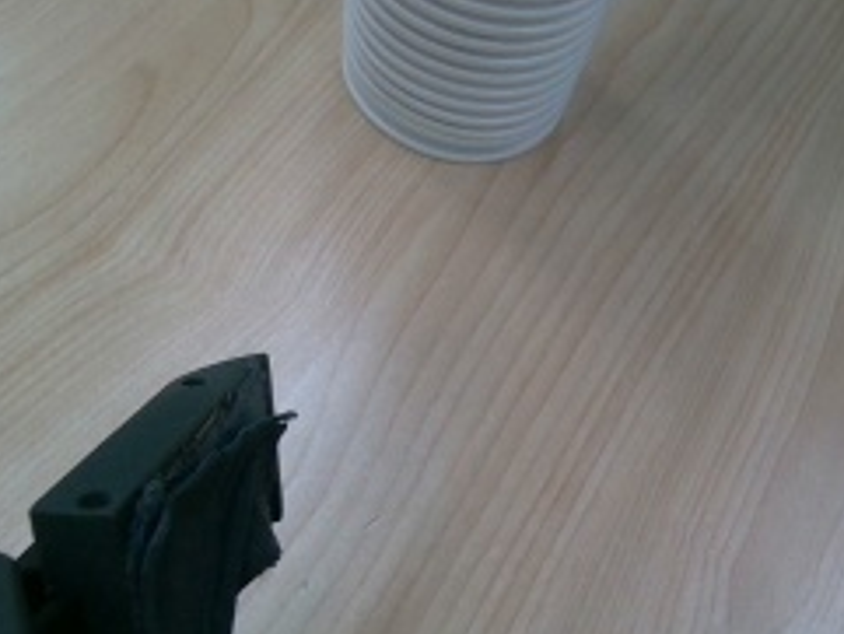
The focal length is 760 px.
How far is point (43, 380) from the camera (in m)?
0.180
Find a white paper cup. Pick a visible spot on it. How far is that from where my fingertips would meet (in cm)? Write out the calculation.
Where the fingertips would meet: at (561, 402), depth ~ 11.2 cm
White paper cup: at (471, 40), depth ~ 18.9 cm
Ahead = object depth - fingertip depth = 18.9 - 11.2 = 7.7 cm
Right of the fingertips ~ -1.6 cm
Down from the fingertips ~ -8.9 cm
Total distance = sqrt(ahead**2 + right**2 + down**2) = sqrt(7.7**2 + (-1.6)**2 + (-8.9)**2) = 11.9 cm
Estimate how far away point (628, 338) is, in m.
0.218
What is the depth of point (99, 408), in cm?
18.0
